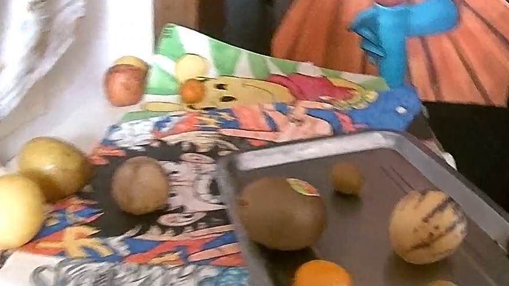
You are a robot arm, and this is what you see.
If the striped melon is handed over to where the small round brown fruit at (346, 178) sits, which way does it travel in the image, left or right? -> left
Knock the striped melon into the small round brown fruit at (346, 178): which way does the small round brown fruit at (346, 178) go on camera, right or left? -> left
